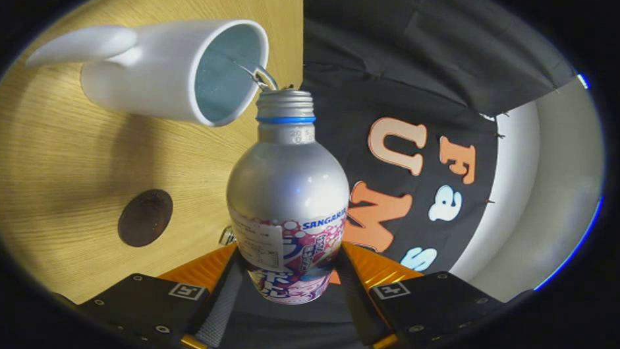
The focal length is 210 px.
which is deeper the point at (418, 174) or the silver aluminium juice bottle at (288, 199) The more distant is the point at (418, 174).
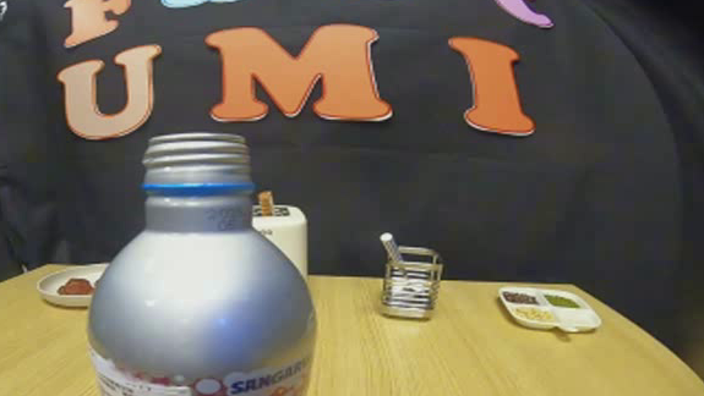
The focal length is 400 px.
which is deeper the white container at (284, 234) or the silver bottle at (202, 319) The more distant is the white container.
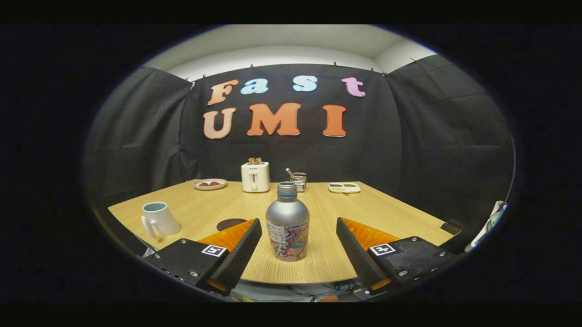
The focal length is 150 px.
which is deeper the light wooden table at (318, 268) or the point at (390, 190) The more distant is the point at (390, 190).
